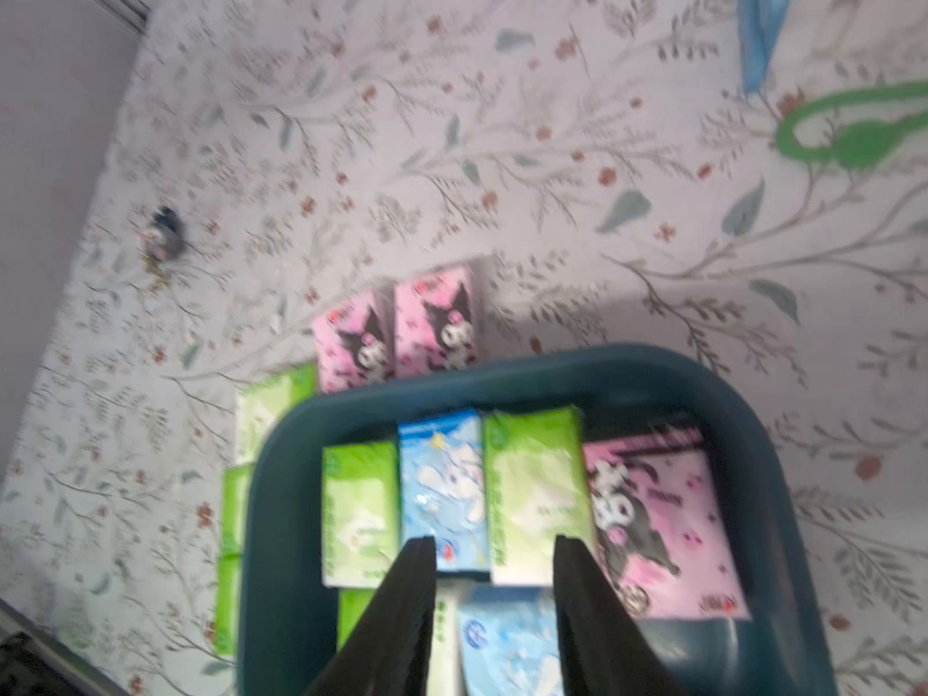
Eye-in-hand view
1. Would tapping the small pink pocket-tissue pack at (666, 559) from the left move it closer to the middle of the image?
no
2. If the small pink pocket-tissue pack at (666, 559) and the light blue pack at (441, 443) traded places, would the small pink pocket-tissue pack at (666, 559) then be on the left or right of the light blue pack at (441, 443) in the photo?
left
